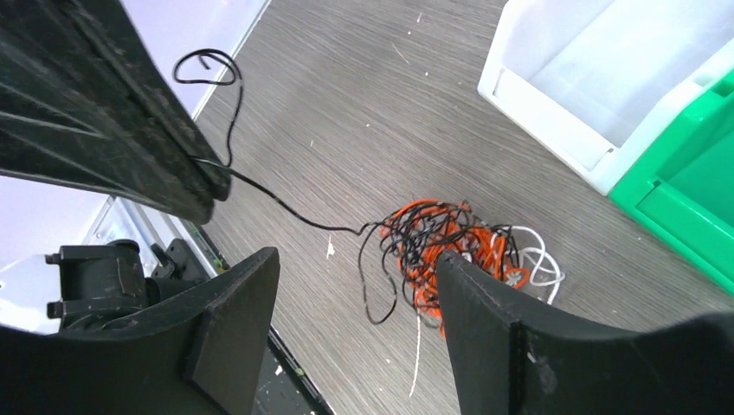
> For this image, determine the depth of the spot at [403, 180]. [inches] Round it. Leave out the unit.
13
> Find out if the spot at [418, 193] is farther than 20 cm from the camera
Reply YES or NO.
YES
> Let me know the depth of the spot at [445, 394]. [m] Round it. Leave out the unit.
0.27
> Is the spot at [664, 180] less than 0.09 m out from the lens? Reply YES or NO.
NO
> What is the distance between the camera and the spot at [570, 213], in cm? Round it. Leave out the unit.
26
